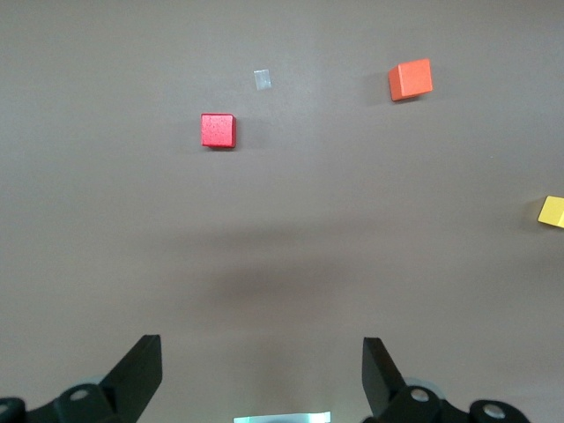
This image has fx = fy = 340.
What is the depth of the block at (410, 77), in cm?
52.5
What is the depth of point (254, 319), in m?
0.642
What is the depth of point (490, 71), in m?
0.578
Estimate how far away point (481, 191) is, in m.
0.616
